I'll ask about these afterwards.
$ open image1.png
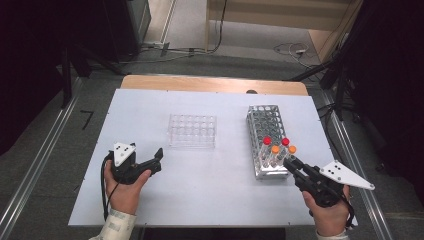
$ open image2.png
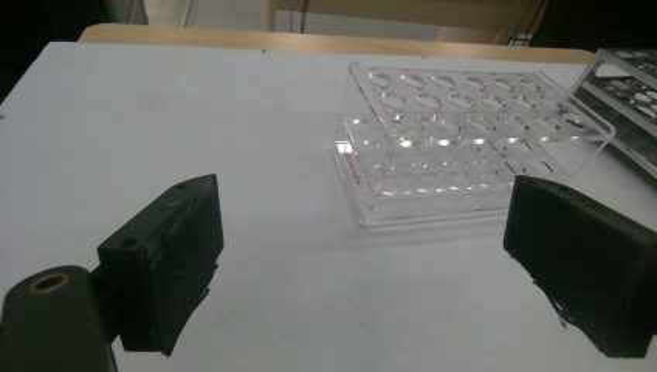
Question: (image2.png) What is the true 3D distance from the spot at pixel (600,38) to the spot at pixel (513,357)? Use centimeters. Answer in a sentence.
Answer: The segment joining the spot at pixel (600,38) and the spot at pixel (513,357) has a length of 143.1 cm.

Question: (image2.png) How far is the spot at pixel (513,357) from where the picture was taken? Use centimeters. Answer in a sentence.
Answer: The spot at pixel (513,357) sits 17.4 cm from the camera.

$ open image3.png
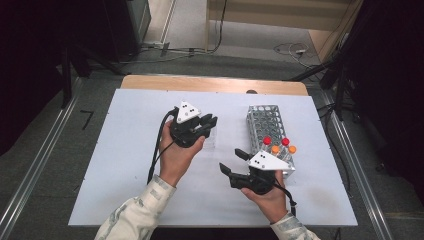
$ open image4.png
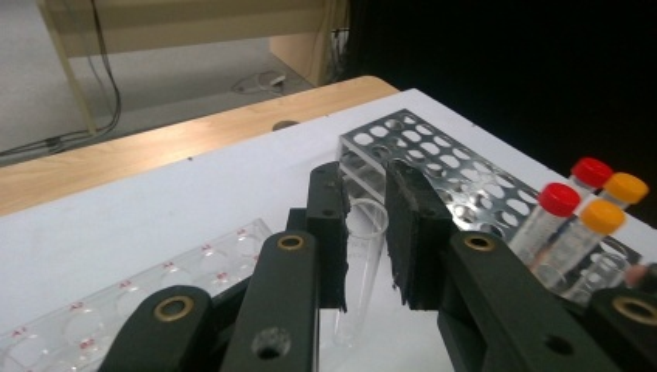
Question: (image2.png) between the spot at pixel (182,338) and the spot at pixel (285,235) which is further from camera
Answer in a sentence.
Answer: Of the spot at pixel (182,338) and the spot at pixel (285,235), the camera is farther from the spot at pixel (285,235).

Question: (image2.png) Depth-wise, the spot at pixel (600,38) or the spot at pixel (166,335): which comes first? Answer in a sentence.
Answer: Between the spot at pixel (166,335) and the spot at pixel (600,38), the nearer to the camera turns out to be the spot at pixel (166,335).

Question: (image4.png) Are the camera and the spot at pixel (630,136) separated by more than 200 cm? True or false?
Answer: False.

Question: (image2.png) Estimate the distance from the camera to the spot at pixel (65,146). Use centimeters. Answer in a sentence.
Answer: Along the camera's viewing axis, the spot at pixel (65,146) is 23.0 cm out.

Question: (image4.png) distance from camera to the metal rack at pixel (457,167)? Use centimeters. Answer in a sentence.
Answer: From where the picture was taken, the metal rack at pixel (457,167) is about 31.0 cm away.

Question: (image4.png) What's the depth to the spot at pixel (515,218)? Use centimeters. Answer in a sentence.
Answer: The depth at the spot at pixel (515,218) is 27.0 cm.

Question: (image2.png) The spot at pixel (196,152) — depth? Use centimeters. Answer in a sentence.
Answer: Looking through the camera, the spot at pixel (196,152) is about 24.6 cm away.

